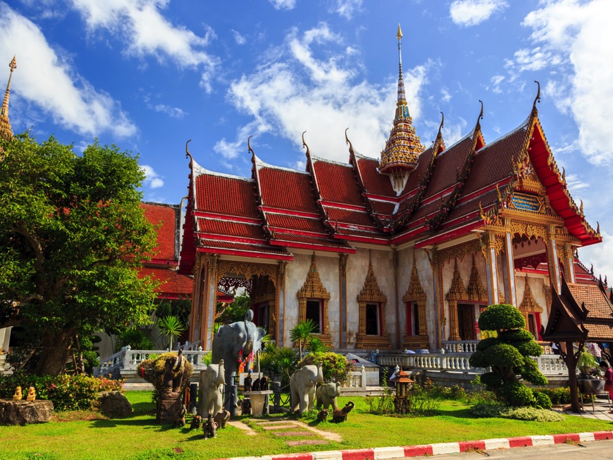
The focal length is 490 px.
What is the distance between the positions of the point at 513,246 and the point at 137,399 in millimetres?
14324

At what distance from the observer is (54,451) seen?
18.5ft

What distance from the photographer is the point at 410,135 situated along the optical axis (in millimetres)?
23020

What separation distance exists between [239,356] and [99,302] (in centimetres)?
293

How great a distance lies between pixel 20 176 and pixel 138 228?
2362 millimetres

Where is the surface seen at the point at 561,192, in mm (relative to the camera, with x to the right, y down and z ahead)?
(8343, -1230, 15887)

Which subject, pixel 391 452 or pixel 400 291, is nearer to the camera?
pixel 391 452

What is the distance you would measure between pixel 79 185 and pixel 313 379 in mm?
6153

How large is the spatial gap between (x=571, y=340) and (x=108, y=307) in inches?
353

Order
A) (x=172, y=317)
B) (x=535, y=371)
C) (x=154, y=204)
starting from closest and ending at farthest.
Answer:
(x=535, y=371)
(x=172, y=317)
(x=154, y=204)

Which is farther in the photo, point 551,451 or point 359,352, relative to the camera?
point 359,352

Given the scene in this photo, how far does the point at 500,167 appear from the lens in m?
16.1

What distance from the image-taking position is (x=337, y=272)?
714 inches

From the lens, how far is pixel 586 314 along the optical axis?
955 cm

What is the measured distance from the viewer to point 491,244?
48.1 ft

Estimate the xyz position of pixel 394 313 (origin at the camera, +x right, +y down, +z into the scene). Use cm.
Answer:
(328, 313, 1820)

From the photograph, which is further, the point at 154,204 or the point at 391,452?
the point at 154,204

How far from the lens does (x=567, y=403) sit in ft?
34.6

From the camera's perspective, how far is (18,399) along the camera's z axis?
806cm

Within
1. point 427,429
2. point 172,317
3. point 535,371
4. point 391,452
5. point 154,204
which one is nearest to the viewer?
point 391,452

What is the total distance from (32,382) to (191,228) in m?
10.4

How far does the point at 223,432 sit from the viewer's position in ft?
22.4

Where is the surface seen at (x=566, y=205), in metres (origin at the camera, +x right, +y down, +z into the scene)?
(8.53, -0.80, 15.93)
